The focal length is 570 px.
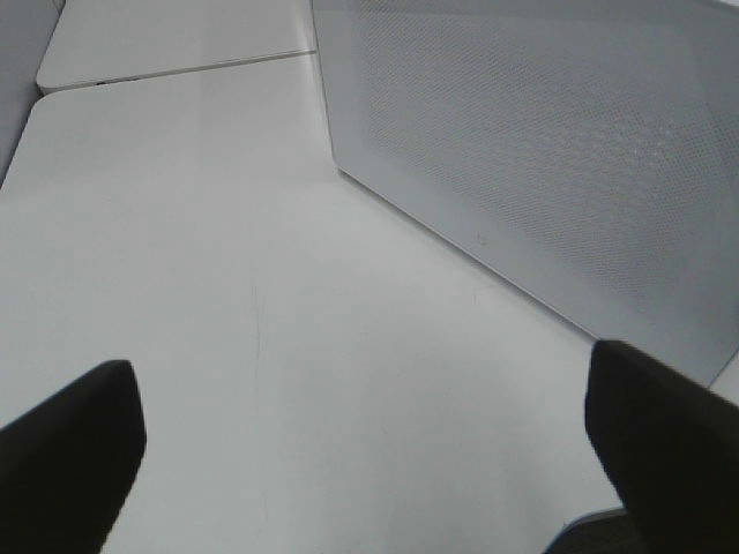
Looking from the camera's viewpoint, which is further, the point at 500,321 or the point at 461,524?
the point at 500,321

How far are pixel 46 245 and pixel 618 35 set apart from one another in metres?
0.495

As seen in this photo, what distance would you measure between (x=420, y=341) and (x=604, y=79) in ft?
0.737

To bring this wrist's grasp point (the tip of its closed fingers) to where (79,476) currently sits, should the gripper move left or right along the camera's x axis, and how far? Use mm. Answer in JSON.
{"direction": "left", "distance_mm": 48}

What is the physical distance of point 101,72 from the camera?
709mm

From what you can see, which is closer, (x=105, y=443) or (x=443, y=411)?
(x=105, y=443)

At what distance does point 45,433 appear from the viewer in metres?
0.089

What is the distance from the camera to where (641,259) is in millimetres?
325

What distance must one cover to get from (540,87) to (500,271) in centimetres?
17.1

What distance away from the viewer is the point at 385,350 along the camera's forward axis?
0.425 m

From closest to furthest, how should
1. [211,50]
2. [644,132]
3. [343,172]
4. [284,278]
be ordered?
1. [644,132]
2. [284,278]
3. [343,172]
4. [211,50]

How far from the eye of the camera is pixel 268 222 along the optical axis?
0.521m

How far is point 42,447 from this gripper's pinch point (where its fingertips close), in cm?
6.0

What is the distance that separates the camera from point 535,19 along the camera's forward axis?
0.947ft

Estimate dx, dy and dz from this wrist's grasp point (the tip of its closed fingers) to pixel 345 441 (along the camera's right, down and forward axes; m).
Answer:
(-0.014, 0.095, 0.262)

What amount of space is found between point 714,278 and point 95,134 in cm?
59.9

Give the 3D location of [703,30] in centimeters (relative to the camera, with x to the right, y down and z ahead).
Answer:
(13.5, -8.9, 23.1)

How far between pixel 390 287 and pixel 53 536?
379 mm

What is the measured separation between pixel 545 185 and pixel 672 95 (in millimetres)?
101

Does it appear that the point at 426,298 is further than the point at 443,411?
Yes

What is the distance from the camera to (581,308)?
0.397 m

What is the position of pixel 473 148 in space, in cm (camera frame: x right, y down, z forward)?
(7.1, -6.9, 38.0)

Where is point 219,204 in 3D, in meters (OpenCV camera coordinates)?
(-0.140, -0.045, 0.541)

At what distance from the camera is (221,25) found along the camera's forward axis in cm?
75.9

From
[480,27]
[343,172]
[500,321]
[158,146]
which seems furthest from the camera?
[158,146]

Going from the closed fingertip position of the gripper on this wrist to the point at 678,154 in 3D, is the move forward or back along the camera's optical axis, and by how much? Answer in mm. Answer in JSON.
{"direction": "forward", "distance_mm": 151}

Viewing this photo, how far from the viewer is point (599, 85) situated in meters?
0.283
